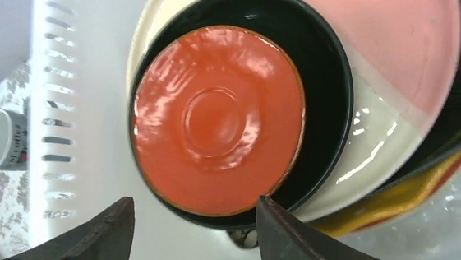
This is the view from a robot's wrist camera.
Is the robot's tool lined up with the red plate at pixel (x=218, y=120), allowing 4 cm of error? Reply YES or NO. YES
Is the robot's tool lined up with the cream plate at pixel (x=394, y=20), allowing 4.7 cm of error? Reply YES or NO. NO
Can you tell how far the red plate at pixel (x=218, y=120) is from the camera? 19.7 cm
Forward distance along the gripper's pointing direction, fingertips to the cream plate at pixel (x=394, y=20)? 8.6 cm
